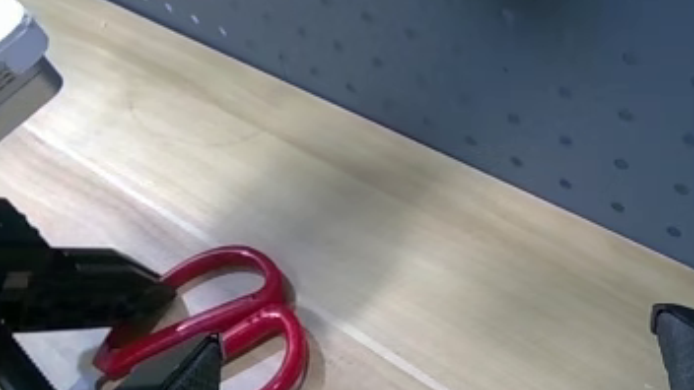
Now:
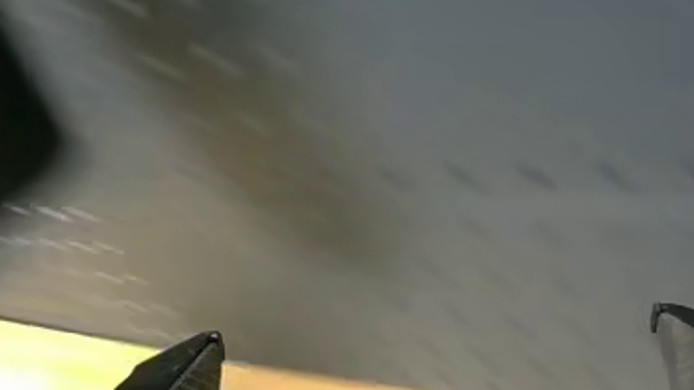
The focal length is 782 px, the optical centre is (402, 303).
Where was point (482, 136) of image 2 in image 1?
out of view
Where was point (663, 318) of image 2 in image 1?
on the gripper
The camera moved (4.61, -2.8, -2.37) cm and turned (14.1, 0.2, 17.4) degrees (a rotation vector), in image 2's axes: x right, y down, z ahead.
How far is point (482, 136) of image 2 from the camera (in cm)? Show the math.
In image 1: out of view, so can't triangulate
Depth: about 22.6 cm
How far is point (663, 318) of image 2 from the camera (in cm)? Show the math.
In image 1: it moves with the camera, so can't triangulate
Depth: about 13.0 cm
